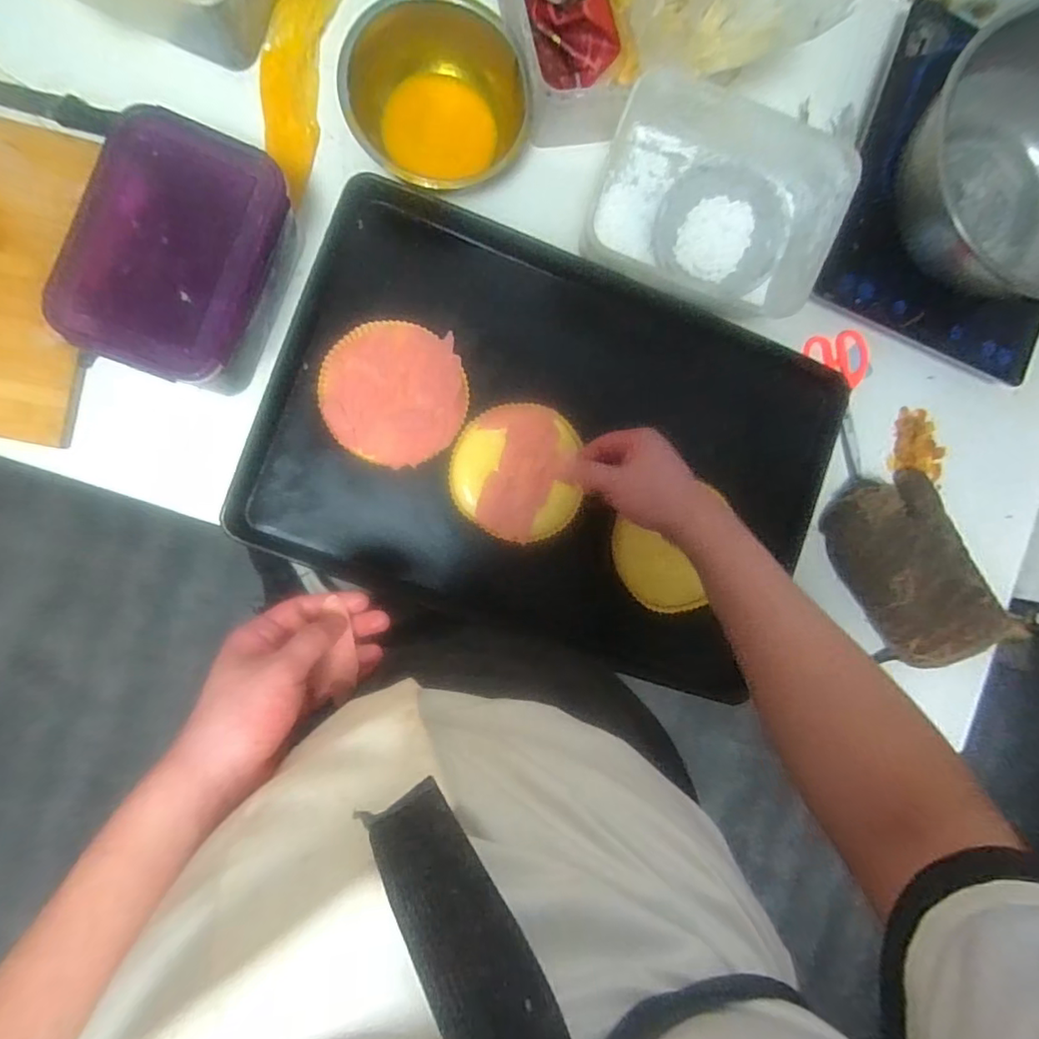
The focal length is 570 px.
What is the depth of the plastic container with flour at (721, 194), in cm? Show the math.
Edge pixels: (607, 153), (832, 247)
Real size ≈ 24.9 cm
Size in the image = √((832 − 607)² + (247 − 153)²) = 244 px
Distance = focal length × real size / size in the image = 570 × 24.9 / 244 = 58.2 cm
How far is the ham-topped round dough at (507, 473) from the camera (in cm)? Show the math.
Edge pixels: (515, 403), (515, 544)
Real size ≈ 15.1 cm
Size in the image = 544 − 403 = 141 px
Distance = focal length × real size / size in the image = 570 × 15.1 / 141 = 61.0 cm
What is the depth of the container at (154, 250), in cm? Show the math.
Edge pixels: (228, 136), (133, 368)
Real size ≈ 23.2 cm
Size in the image = √((228 − 133)² + (368 − 136)²) = 251 px
Distance = focal length × real size / size in the image = 570 × 23.2 / 251 = 52.7 cm
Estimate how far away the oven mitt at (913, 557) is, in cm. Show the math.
Edge pixels: (861, 476), (954, 665)
Real size ≈ 24.8 cm
Size in the image = √((954 − 861)² + (665 − 476)²) = 211 px
Distance = focal length × real size / size in the image = 570 × 24.8 / 211 = 67.0 cm
